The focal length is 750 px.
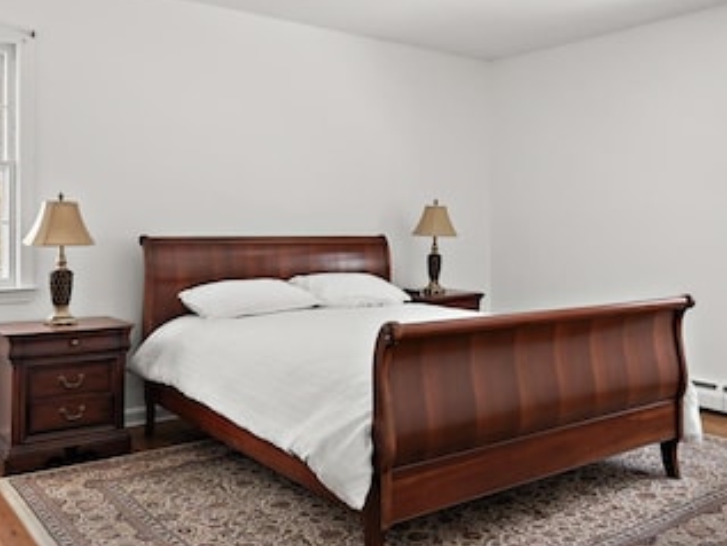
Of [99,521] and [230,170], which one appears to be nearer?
[99,521]

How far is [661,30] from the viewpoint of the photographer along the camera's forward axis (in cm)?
469

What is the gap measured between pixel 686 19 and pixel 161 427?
13.2 feet

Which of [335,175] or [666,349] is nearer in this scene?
[666,349]

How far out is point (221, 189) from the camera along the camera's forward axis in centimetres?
464

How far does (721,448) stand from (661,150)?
6.44ft

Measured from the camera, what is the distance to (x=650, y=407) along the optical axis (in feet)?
10.6

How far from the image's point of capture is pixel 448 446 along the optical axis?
8.26 ft

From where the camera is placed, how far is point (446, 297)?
5.11m

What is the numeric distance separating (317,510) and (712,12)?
3715mm

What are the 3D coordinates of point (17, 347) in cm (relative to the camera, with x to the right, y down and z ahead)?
(-157, 33, 353)

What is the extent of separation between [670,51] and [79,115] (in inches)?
143

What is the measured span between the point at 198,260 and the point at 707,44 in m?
3.37

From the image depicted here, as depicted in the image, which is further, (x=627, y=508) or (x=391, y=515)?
(x=627, y=508)

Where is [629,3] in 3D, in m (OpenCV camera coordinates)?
(1.61, -1.63, 4.34)

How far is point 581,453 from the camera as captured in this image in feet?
9.75

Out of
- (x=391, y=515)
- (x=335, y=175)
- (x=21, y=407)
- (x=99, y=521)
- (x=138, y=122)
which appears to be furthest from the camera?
(x=335, y=175)

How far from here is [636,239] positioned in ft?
16.2

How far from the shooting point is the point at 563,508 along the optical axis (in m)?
2.99

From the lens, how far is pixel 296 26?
4.91 m

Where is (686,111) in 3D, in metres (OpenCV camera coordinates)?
(2.06, -1.03, 4.59)

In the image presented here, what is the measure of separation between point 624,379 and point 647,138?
234 cm

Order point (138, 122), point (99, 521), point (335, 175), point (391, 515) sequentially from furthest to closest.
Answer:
point (335, 175), point (138, 122), point (99, 521), point (391, 515)
